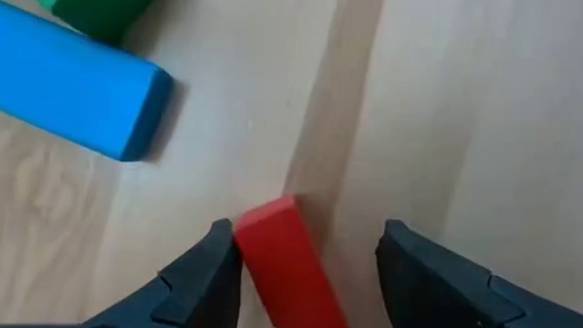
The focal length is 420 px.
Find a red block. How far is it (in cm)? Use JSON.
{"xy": [298, 296], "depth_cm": 9.3}
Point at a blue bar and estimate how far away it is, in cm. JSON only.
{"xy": [9, 52], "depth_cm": 9.6}
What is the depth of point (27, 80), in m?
0.10
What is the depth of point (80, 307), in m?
0.11
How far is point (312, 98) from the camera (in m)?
0.11
